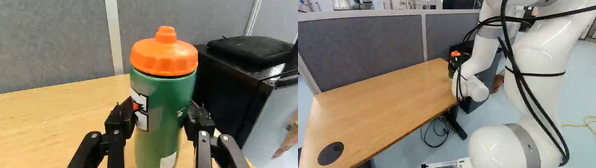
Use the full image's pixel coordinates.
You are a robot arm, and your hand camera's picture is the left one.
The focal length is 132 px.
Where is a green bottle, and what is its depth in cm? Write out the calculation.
Pixel: (157, 146)
Endpoints: (135, 101), (189, 103)
Size in pixels = √((189 - 135)² + (103 - 101)²) = 54 px
Physical size ≈ 5.7 cm
Depth = focal length × physical size / size in pixels = 132 × 5.7 / 54 = 13.9 cm
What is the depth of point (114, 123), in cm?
12.1
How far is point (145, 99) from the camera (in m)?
0.122
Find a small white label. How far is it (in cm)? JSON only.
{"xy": [168, 162], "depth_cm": 17.9}
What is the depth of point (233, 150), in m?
0.108
